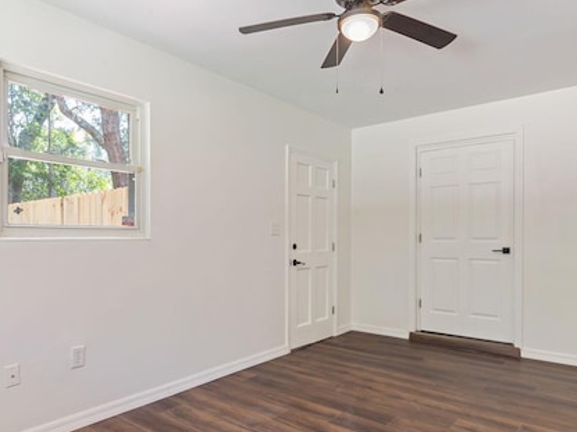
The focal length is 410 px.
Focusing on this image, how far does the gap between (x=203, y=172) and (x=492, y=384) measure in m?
2.79

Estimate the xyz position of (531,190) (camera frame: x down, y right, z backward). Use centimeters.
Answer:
(-22, 226, -396)

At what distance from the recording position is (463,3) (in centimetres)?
240

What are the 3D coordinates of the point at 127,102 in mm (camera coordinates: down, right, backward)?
(-776, -1108, -2758)

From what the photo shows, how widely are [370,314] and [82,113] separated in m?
3.75

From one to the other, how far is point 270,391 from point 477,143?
317 centimetres

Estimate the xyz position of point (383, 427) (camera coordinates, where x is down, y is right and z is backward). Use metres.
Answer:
(1.27, 0.56, -2.43)

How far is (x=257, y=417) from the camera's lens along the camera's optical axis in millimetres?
2536

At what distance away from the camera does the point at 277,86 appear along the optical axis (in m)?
3.65

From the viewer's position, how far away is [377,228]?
4872mm

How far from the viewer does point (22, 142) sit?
2.25m

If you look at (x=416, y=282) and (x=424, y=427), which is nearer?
(x=424, y=427)

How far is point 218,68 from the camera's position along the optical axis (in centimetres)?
325

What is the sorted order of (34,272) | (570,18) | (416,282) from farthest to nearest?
(416,282) → (570,18) → (34,272)

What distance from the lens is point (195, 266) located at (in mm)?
3107

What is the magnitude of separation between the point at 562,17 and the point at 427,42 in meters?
0.96

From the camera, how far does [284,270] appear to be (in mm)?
3971

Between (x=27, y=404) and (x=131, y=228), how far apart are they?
1.20 metres

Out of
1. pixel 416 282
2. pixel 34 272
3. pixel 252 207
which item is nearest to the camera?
pixel 34 272

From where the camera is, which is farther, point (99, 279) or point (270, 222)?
point (270, 222)

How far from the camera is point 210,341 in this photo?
10.5ft

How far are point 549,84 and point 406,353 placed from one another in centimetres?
273

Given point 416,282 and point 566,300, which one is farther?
point 416,282
